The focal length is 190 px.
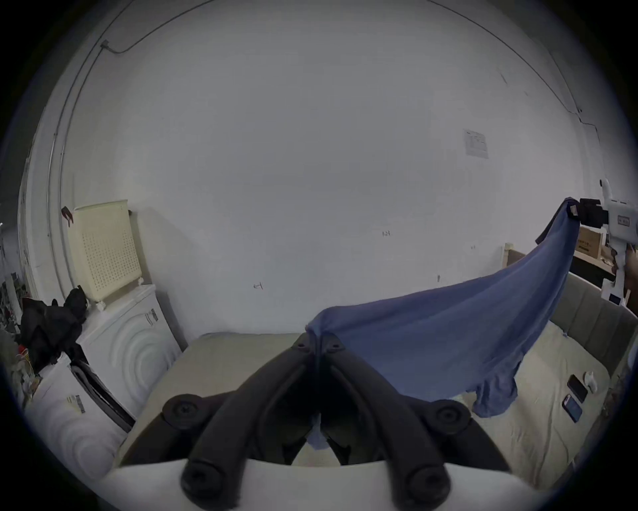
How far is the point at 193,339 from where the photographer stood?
97.6cm

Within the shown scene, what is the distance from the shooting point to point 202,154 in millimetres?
699

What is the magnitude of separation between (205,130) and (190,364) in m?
1.10

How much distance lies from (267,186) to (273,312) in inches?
24.17

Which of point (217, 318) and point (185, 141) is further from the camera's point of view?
point (217, 318)

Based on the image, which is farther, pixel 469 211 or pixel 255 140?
pixel 469 211

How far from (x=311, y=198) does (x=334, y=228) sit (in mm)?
166

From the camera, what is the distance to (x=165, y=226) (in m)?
0.78

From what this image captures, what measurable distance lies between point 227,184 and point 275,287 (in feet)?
1.76

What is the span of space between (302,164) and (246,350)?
2.907ft

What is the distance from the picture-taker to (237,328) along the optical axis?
3.115ft

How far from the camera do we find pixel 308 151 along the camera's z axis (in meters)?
0.73

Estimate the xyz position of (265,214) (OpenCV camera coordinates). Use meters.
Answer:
(-0.237, -0.183, 0.798)

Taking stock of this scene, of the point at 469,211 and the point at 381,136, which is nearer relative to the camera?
the point at 381,136

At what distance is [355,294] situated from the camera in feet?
3.01

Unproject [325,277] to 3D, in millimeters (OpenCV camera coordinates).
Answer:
(31, 101, 887)

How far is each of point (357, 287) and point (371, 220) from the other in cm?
33.3

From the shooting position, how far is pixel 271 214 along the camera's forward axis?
798mm

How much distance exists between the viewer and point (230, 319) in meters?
0.93

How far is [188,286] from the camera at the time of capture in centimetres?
88.1

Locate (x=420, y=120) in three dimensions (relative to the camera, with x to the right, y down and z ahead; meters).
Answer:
(0.507, -0.680, 0.699)
